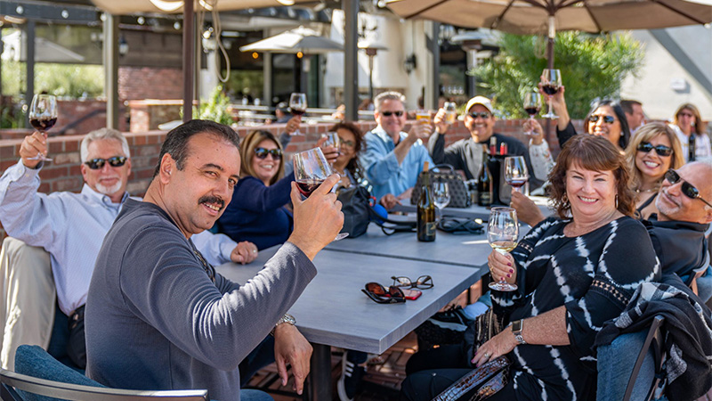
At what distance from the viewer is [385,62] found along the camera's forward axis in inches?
649

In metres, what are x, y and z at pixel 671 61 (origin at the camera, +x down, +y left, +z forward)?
(-2.71, -6.13, 13.70)

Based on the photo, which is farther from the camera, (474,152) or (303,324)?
(474,152)

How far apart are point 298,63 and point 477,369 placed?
16.7m

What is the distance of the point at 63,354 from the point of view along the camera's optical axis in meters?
2.66

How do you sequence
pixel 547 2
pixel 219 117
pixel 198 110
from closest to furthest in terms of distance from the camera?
pixel 198 110
pixel 547 2
pixel 219 117

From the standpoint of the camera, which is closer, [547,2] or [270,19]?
[547,2]

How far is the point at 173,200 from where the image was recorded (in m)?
1.64

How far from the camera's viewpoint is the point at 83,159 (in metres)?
3.10

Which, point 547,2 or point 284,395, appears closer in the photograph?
point 284,395

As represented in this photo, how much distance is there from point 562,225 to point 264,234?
1.58 metres

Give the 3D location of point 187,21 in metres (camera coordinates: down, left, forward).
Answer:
(-0.94, 0.89, 3.70)

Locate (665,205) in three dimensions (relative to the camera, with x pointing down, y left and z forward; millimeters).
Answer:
(19, -1184, 2697)

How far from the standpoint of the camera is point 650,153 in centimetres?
356

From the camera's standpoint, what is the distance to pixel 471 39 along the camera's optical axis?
11.9m

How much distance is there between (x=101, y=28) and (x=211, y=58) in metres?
2.96

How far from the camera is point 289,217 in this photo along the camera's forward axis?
12.3 feet

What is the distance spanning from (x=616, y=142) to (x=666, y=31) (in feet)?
33.0

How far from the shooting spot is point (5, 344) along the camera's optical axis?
2549 mm

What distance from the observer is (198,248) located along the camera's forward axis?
3.00 m

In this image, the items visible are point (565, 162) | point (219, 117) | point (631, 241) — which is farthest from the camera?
point (219, 117)

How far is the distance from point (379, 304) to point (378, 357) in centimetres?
161

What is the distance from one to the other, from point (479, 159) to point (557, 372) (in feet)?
10.5
